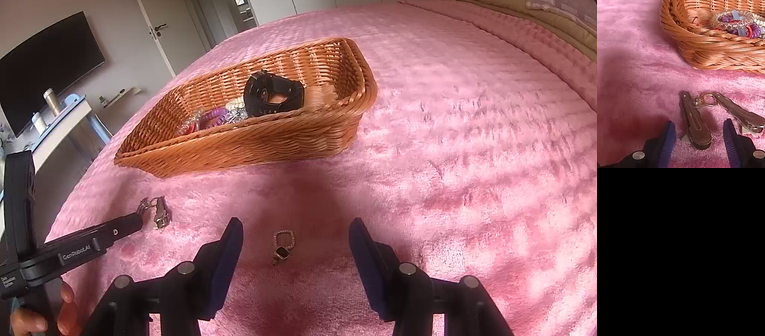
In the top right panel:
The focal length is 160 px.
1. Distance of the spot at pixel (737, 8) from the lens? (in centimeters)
Maybe 24.8 cm.
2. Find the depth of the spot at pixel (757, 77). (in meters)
Roughly 0.171 m.
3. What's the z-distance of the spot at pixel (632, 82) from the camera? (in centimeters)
14.8 cm or so.
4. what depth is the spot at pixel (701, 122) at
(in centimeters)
Estimated at 12.6 cm.
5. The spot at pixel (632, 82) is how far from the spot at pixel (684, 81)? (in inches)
Somewhere around 1.9 in.
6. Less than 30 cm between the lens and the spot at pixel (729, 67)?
Yes
